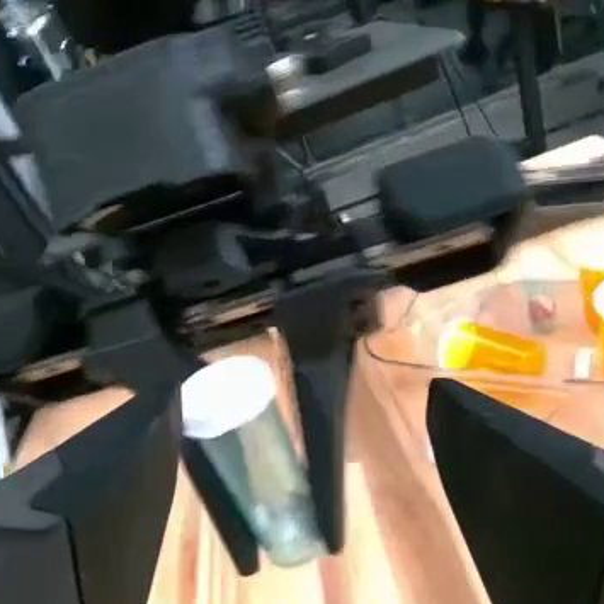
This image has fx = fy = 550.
Does the white cap at (227, 393) appear on the left or right relative to the tool tip?
Going by the photo, left.
would 2.2 centimeters of forward travel leave the gripper short of the white cap at (227, 393)
Return a boolean.
True
